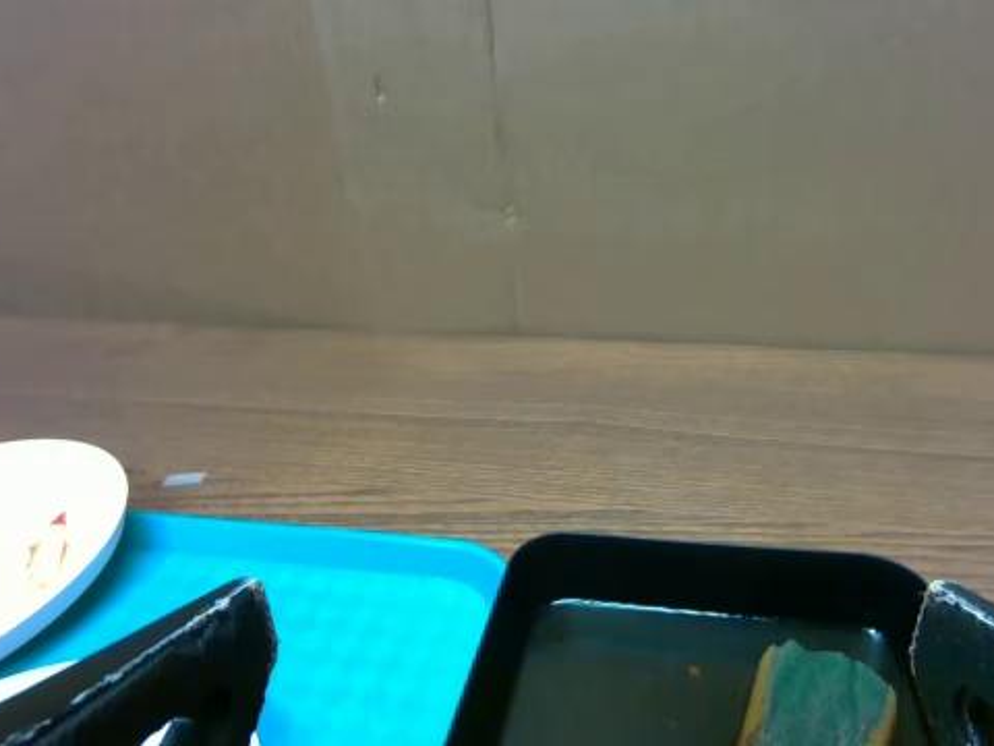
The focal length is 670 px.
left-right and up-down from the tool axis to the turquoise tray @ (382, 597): left by 11.0 centimeters, down by 18.2 centimeters
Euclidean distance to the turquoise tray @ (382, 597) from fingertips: 28.9 centimeters
